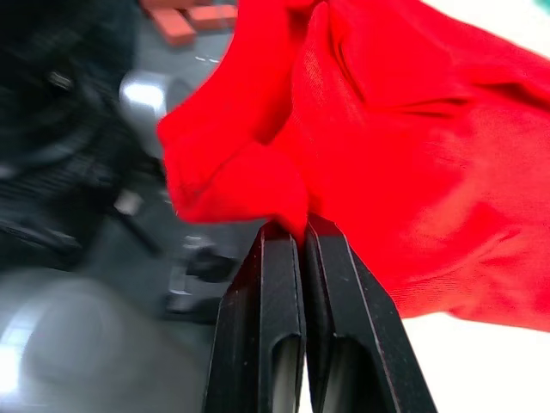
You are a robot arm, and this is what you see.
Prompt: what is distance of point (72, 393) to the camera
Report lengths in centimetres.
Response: 22.1 centimetres

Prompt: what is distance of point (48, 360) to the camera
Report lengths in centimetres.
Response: 21.8 centimetres

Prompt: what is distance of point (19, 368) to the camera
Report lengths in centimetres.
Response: 20.8 centimetres

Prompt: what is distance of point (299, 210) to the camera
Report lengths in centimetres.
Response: 8.0 centimetres

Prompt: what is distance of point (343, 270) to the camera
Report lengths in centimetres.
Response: 6.7 centimetres

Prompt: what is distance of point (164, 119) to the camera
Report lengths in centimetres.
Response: 11.8 centimetres

